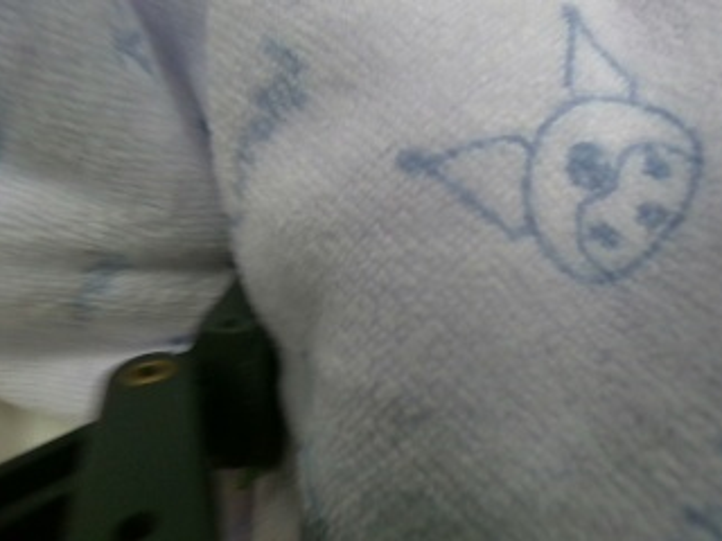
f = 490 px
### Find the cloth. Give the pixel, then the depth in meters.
(490,339), 0.061 meters

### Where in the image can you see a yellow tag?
I can't answer that: there isn't a yellow tag in the photo.

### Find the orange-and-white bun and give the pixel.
I don't see the orange-and-white bun anywhere in the frame.

